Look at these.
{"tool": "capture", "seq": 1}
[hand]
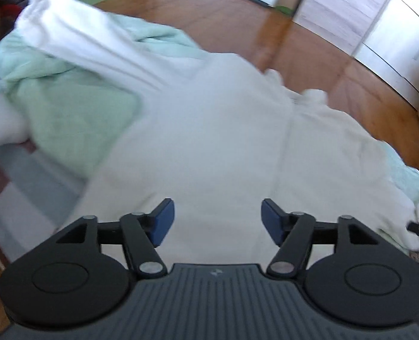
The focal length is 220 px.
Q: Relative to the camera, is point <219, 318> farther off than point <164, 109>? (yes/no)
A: No
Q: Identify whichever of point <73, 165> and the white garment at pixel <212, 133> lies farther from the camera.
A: The white garment at pixel <212, 133>
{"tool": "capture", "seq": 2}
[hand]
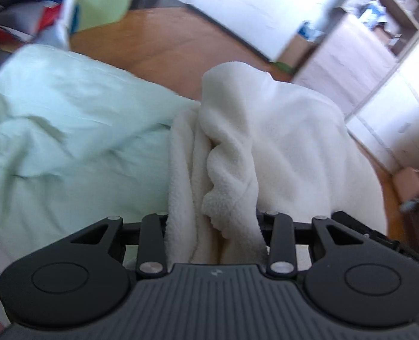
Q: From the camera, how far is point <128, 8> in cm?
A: About 82.7 centimetres
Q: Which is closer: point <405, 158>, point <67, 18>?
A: Point <67, 18>
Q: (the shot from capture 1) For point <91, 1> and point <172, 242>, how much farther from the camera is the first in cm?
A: About 32.6 centimetres
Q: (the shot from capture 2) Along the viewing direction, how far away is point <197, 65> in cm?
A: About 76.2 centimetres
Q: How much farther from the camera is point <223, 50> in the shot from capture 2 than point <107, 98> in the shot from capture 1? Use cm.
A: 68.0 centimetres
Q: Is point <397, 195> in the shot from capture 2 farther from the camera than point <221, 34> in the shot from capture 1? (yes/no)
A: Yes
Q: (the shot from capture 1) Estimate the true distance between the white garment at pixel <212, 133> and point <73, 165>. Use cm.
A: About 22.5 centimetres
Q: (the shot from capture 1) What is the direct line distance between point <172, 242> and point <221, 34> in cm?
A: About 64.8 centimetres
